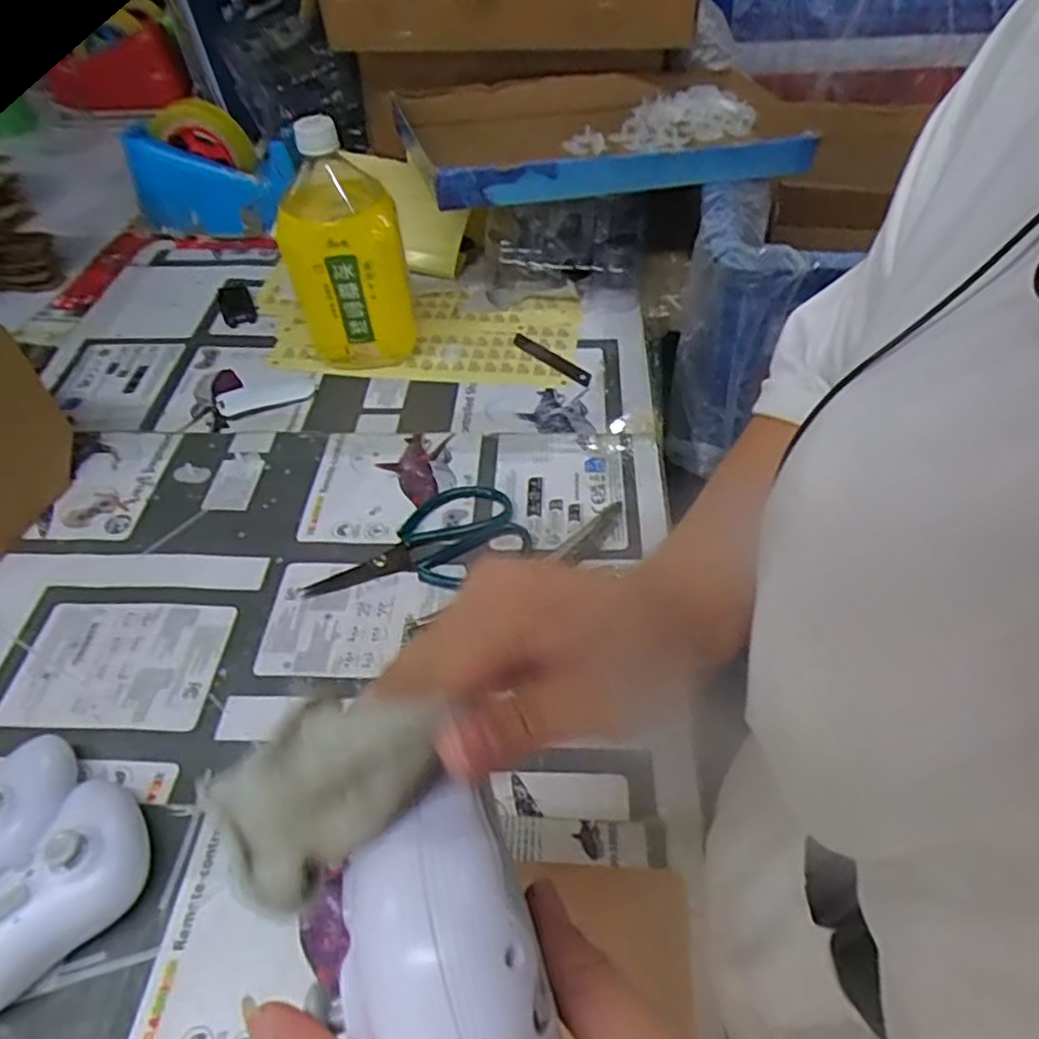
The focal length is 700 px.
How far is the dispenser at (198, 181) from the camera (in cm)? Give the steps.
Opposite edges: (122, 148), (298, 164)
Real span ≈ 20.0 cm
Span in the image = √((298 − 122)² + (164 − 148)²) = 177 px
Depth = focal length × real span ÷ span in the image = 700 × 20.0 ÷ 177 = 79.1 cm
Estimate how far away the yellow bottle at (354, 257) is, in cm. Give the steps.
Opposite edges: (313, 114), (365, 369)
Real span ≈ 22.4 cm
Span in the image = √((365 − 313)² + (369 − 114)²) = 260 px
Depth = focal length × real span ÷ span in the image = 700 × 22.4 ÷ 260 = 60.3 cm
